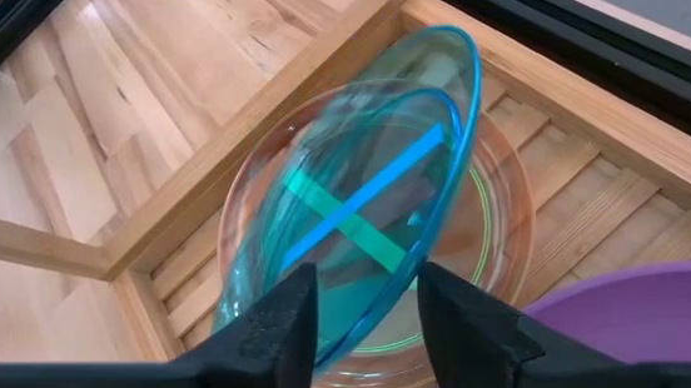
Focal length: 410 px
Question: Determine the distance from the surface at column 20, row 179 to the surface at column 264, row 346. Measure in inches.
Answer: roughly 15.6 inches

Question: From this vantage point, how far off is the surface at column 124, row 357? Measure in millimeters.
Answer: roughly 237 millimeters

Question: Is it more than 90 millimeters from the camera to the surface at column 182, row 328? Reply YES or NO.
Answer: YES

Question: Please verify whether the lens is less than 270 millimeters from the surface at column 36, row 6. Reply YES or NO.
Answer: NO

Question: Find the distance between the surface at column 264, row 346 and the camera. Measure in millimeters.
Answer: roughly 61 millimeters

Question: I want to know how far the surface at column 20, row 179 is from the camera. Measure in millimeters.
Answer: roughly 347 millimeters

